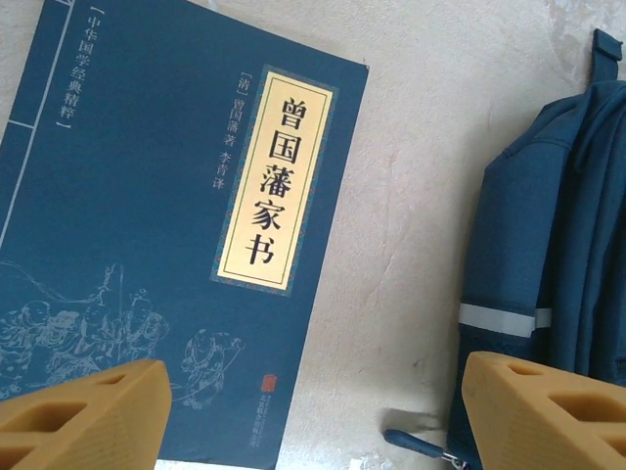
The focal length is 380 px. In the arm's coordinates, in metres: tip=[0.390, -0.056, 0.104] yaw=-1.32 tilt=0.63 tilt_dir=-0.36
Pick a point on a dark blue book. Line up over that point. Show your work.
Dark blue book: pixel (176, 245)
Going straight down, the gripper lands at: (249, 323)
Gap right in the image ~ -0.030 m
Gap up in the image ~ 0.033 m
Image right, in the arm's axes = (cos(yaw), sin(yaw)) = (cos(-1.32), sin(-1.32)) = (0.248, -0.969)
Image up, in the arm's axes = (-sin(yaw), cos(yaw)) = (0.969, 0.248)
Move = gap right * image right + gap up * image up = -0.030 * (0.248, -0.969) + 0.033 * (0.969, 0.248) = (0.025, 0.037) m
Goal = tip + move = (0.390, -0.056) + (0.025, 0.037) = (0.415, -0.019) m
Length of the move = sqrt(0.025**2 + 0.037**2) = 0.045 m
Lined up already (within 0.02 m)? 0.045 >= 0.02, so no
